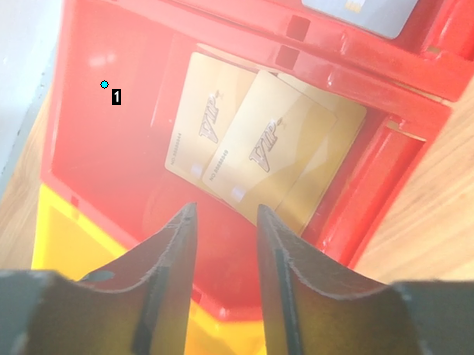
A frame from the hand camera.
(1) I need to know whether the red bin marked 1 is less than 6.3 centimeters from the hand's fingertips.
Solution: no
